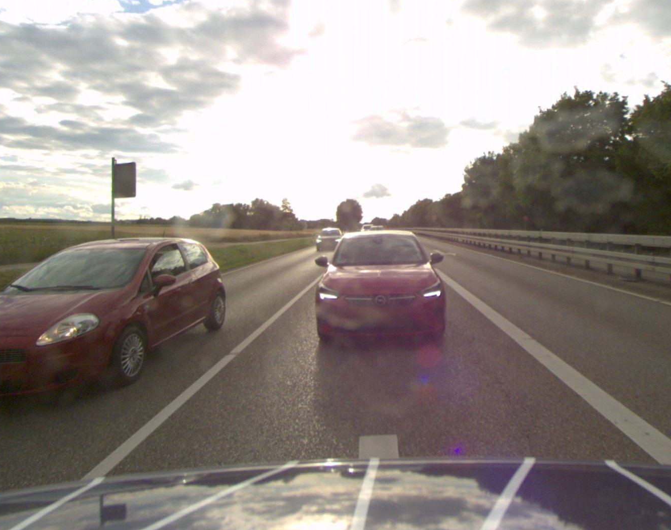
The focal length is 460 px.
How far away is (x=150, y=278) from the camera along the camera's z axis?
6.16 meters

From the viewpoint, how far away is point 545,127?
39.7 m

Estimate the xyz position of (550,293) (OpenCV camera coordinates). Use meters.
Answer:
(4.90, 0.64, 10.11)

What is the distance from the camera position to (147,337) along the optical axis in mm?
5297

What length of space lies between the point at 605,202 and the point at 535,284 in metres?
28.9

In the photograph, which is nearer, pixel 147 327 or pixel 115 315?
pixel 115 315

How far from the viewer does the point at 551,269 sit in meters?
14.0

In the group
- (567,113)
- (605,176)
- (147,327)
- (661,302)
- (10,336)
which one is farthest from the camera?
(567,113)

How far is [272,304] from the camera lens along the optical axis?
33.9 feet

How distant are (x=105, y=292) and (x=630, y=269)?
10.2 meters

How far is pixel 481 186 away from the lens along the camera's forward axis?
6774cm

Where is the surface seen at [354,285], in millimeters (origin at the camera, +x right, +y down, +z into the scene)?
(271, 252, 5964)

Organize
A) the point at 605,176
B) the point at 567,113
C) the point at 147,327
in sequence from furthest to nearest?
the point at 567,113
the point at 605,176
the point at 147,327

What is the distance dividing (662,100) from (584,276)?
14657mm

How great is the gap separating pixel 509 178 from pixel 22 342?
2206 inches

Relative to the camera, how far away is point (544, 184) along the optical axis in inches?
1607

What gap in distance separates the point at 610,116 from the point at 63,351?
138 feet

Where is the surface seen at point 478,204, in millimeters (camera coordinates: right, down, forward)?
(23026, -9768, 70998)

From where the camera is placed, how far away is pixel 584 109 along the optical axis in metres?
38.1

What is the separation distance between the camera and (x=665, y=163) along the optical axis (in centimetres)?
2374

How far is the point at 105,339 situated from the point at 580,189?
38.5 metres

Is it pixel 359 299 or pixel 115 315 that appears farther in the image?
pixel 359 299

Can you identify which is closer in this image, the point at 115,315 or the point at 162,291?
the point at 115,315
